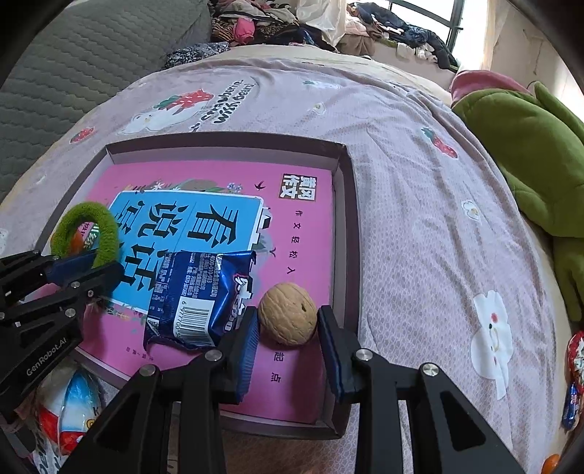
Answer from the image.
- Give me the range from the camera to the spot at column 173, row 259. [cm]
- 12 cm
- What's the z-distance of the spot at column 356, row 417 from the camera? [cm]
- 10 cm
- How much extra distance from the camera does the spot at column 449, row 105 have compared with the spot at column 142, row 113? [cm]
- 14 cm
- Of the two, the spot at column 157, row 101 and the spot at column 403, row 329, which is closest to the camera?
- The spot at column 403, row 329
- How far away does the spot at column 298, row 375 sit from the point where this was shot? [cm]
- 12 cm
